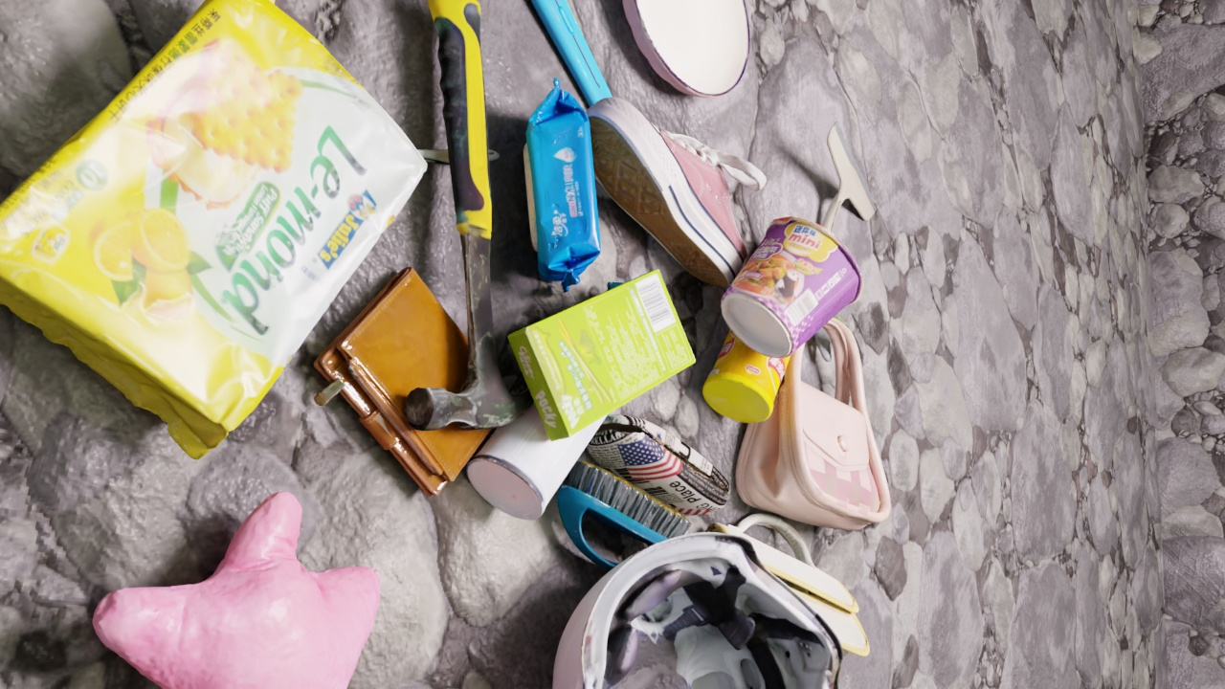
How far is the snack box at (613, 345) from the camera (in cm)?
67.5
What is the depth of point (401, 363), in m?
0.600
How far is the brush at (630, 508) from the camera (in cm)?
74.0
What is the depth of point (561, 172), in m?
0.673
